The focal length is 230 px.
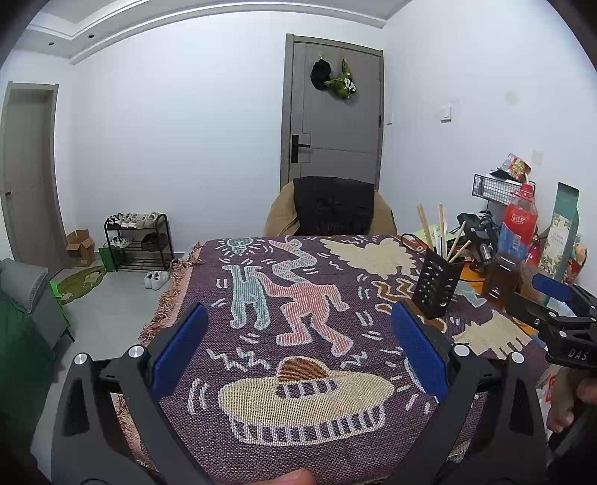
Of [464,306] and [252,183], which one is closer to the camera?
[464,306]

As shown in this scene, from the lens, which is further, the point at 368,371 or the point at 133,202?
the point at 133,202

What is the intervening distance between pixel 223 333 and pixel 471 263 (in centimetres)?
69.0

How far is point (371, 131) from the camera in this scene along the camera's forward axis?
1769 mm

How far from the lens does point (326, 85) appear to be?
4.934 feet

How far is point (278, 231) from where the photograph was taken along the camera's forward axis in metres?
0.79

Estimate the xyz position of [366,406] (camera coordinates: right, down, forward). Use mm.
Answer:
(85, 208, 221)

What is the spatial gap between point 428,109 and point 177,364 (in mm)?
1632

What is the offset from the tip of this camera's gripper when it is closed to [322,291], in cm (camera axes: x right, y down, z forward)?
(4.9, 7.3, 33.0)

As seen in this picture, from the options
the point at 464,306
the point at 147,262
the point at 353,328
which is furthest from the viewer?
the point at 147,262

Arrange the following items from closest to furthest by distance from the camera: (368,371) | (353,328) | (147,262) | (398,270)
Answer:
(368,371) → (353,328) → (398,270) → (147,262)

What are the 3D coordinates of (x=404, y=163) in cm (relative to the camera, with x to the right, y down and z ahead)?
(78.9, -55.9, 151.5)

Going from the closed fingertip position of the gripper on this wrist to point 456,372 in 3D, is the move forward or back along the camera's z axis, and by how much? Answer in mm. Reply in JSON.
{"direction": "back", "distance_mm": 74}

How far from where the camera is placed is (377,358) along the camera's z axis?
29.4 cm

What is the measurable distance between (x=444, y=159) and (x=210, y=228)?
1.84 meters

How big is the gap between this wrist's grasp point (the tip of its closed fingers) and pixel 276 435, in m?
0.19

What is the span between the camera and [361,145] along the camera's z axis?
181.0cm

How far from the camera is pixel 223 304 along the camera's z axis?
40.2cm

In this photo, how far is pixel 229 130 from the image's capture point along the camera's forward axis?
5.274ft

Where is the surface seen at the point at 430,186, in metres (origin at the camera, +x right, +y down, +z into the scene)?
(0.828, -0.329, 1.245)

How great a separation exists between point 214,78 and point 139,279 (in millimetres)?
1787

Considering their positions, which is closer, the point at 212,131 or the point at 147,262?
the point at 212,131

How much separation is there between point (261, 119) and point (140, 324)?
1.74m

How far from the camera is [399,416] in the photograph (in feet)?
0.65

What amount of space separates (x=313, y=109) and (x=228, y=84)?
72.5cm

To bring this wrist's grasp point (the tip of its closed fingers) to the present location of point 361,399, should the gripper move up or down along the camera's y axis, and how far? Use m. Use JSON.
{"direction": "down", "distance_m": 0.168}

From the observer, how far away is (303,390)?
24.7 cm
